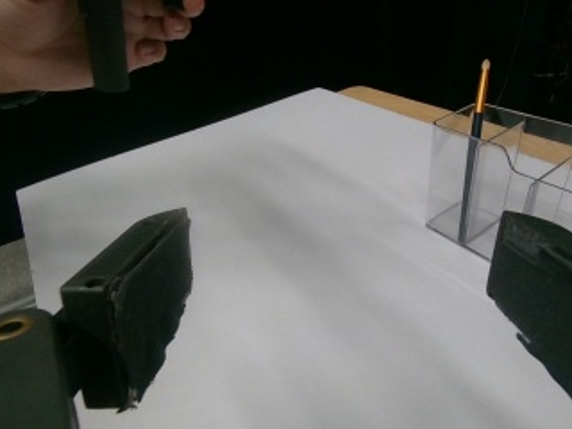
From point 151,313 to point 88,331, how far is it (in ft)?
0.044

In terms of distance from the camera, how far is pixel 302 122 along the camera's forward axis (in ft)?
1.934

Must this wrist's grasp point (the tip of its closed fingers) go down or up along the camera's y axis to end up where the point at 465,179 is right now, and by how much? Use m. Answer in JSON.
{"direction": "up", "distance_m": 0.033}

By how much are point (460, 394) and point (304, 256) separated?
0.163 metres

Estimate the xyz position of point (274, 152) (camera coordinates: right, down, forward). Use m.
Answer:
(-0.015, -0.082, 0.517)

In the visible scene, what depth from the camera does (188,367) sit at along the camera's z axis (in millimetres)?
270

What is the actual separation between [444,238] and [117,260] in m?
0.315

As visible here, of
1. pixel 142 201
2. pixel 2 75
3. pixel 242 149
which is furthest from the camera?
pixel 242 149

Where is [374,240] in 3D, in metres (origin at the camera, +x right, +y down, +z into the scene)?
(0.080, 0.023, 0.350)

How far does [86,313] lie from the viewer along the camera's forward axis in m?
0.068

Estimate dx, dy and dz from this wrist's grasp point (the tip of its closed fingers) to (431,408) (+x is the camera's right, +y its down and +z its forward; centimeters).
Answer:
(7.2, 10.7, 11.1)

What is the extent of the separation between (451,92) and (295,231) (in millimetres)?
1377

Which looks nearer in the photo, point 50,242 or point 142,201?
point 50,242

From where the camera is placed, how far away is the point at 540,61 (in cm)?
154.8

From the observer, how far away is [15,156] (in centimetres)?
116.4

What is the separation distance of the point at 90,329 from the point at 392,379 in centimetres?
21.6

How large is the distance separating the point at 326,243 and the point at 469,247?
123 mm

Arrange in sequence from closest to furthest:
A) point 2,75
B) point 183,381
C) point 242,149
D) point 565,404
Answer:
point 565,404 < point 183,381 < point 2,75 < point 242,149

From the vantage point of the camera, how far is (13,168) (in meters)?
1.181

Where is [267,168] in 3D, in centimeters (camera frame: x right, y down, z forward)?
(-2.3, -5.7, 48.6)

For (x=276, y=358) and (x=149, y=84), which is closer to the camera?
(x=276, y=358)

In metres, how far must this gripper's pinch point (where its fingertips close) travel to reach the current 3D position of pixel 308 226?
0.269

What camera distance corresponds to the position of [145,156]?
1.837ft

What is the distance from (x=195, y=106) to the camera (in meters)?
1.296

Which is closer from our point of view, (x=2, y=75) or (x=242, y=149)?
(x=2, y=75)

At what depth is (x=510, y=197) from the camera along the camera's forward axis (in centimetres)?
26.8

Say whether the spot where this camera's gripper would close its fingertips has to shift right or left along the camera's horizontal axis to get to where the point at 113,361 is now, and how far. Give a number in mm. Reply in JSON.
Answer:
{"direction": "left", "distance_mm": 44}
